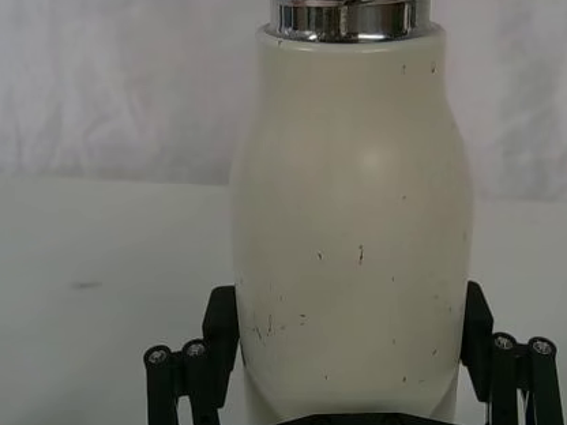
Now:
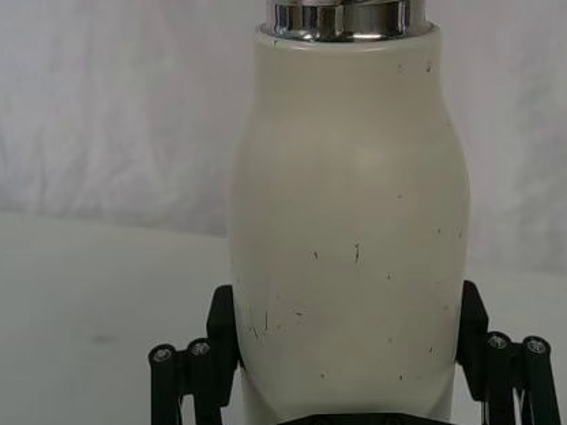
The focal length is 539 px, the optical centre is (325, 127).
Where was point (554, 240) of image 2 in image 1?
[538, 170]
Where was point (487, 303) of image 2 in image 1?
[473, 231]
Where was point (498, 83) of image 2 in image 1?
[477, 12]
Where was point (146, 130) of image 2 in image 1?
[120, 81]
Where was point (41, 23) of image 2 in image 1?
out of view
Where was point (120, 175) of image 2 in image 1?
[97, 129]
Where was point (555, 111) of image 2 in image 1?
[536, 38]
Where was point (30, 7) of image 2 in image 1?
out of view
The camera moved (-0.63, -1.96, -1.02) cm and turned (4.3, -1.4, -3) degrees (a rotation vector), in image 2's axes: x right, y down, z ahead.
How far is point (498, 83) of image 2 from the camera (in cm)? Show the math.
In image 1: (477, 12)
Lens distortion: small
Without the rotation = (477, 12) rotated by (-4.3, 1.4, 3) degrees = (494, 61)
Shift in y = 61 - 83 = -22 px
Pixels from centre = 61 - 127 = -66 px
Depth = (focal length * move down - pixels from centre * move ahead) / shift = (539 * (-1.96) - (-66) * (-1.02)) / (-22) = (-1056.44 - 67.32) / (-22) = -1123.76 / (-22) = 51.1 cm
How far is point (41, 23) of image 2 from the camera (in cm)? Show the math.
In image 1: out of view, so can't triangulate
Depth: about 57.6 cm
